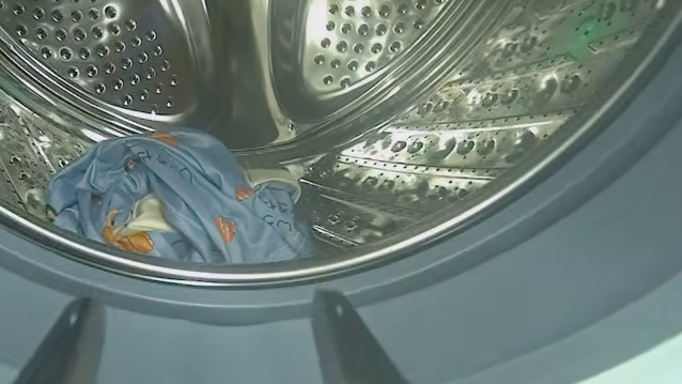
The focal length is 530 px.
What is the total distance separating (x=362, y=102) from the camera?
0.49 meters

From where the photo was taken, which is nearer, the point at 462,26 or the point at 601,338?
the point at 601,338

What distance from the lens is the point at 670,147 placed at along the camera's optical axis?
19.5cm

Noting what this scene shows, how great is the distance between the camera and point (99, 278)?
0.654ft

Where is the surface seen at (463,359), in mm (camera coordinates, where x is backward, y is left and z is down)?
(-191, -40, 57)

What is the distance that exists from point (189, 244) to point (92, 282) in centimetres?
11.4

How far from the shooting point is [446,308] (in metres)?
0.21

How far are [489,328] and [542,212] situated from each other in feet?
0.17

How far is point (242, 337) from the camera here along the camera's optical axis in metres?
0.20

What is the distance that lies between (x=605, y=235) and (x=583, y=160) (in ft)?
0.11

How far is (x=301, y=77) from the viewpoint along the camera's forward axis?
46.9 cm

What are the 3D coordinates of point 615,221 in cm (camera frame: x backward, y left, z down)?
(-20.0, -8.9, 1.0)

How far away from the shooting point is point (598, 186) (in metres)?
0.21

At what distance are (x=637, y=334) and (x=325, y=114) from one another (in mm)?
345

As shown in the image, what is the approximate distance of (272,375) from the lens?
0.19 meters

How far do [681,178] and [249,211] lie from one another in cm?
22.0

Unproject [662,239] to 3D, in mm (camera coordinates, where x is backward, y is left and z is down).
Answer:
(-185, -96, 15)

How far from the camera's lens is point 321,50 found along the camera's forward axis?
0.46 meters

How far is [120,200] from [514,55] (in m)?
0.29
